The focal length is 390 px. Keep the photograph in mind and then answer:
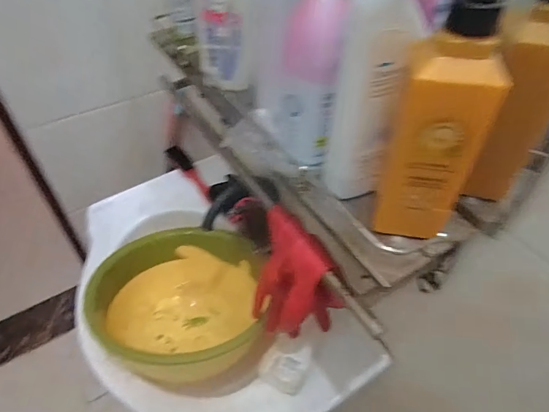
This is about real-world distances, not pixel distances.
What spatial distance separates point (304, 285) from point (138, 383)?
36.1cm

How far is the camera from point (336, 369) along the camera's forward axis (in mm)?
629

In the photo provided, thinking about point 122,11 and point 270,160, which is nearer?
point 270,160

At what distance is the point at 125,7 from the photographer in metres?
0.909

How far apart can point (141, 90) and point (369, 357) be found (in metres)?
0.874

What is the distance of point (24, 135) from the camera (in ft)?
3.367

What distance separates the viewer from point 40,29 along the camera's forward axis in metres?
0.879

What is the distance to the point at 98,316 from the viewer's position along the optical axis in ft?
2.187

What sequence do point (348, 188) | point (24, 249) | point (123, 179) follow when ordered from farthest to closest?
1. point (24, 249)
2. point (123, 179)
3. point (348, 188)

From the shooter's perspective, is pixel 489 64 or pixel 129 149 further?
pixel 129 149

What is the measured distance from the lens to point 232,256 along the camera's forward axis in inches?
32.28

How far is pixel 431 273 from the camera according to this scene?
49.6 cm

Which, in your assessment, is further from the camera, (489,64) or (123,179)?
(123,179)

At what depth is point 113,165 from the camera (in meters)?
1.180

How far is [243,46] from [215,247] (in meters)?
0.439

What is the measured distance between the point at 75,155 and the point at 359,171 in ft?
3.257

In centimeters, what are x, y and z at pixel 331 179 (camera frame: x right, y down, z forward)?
(5.8, -2.7, 40.1)

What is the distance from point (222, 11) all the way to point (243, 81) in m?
0.089

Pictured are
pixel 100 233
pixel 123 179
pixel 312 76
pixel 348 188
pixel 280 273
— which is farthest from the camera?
pixel 123 179

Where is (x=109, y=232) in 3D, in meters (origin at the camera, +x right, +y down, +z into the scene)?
(-0.349, 0.055, 0.831)

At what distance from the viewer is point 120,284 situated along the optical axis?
71.1 centimetres

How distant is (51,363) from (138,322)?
954mm

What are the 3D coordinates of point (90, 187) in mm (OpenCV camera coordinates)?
(-558, -55, 1195)
